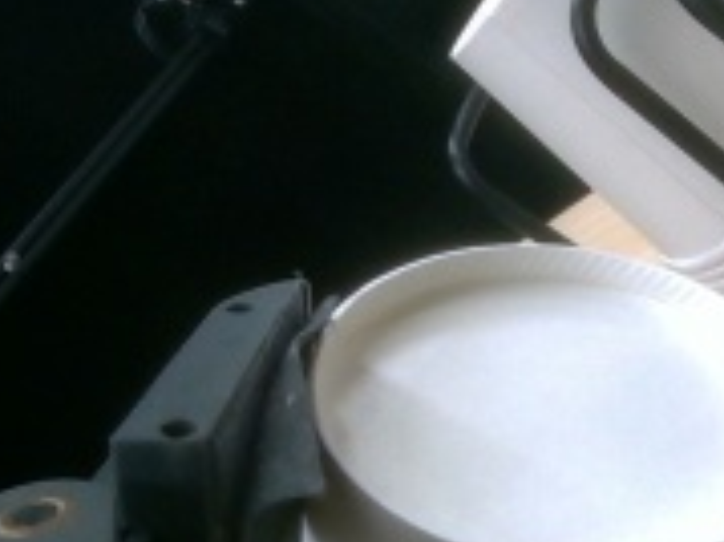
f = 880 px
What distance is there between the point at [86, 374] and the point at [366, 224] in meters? 0.45 m.
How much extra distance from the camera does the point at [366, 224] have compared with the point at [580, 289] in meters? 1.26 m.
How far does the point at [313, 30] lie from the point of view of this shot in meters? 1.39 m.
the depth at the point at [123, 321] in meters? 1.23 m.
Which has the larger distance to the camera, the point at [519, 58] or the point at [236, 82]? The point at [236, 82].
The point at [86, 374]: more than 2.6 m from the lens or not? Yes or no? No.
